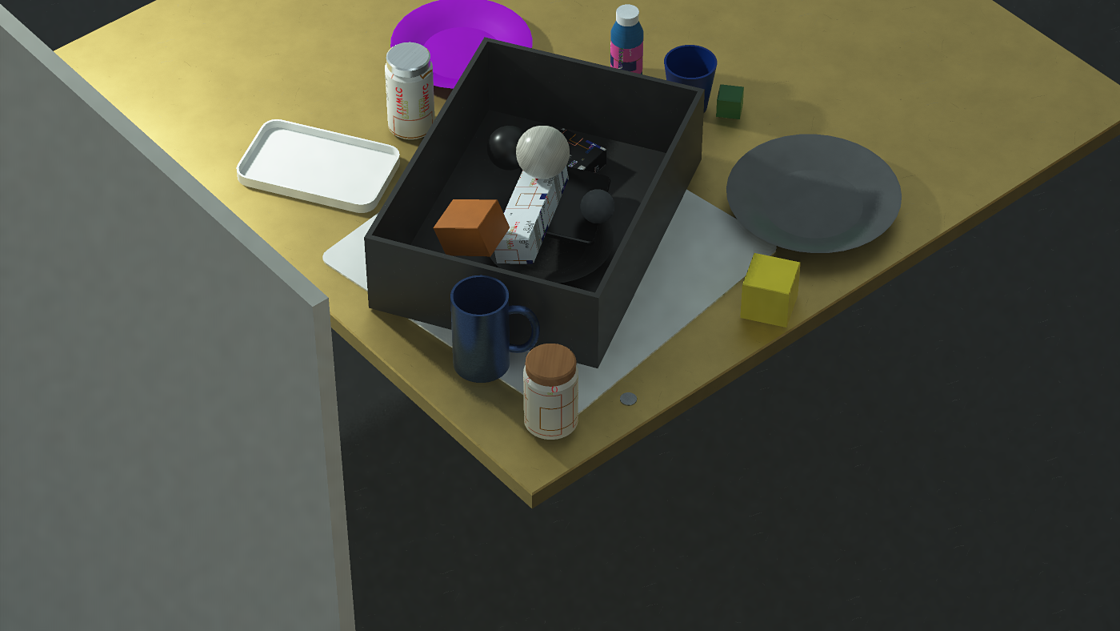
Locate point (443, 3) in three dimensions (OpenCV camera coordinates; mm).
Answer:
(-159, -426, 3954)

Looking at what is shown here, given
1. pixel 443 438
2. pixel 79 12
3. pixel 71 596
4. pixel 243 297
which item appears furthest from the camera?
pixel 79 12

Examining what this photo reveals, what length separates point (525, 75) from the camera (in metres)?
3.756

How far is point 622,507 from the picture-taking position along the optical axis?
4539 mm

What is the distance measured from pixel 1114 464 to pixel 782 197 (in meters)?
1.146

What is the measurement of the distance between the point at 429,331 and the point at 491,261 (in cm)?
14.1

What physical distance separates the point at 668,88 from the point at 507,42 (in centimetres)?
32.3

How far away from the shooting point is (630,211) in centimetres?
368.4

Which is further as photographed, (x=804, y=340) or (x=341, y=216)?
(x=804, y=340)

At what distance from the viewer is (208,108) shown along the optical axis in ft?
12.573

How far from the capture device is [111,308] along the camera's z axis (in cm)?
331.6

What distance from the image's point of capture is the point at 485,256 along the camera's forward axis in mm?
3625

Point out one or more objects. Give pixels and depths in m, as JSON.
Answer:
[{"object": "block", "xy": [770, 290], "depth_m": 3.508}, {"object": "jar", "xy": [550, 391], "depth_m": 3.345}]

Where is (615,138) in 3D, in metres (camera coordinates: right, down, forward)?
(0.073, -0.231, 3.775)

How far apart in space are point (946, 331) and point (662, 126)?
1.225 metres

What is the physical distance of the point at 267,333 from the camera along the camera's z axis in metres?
2.986

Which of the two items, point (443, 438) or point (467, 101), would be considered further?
point (443, 438)

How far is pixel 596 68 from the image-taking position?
12.150ft
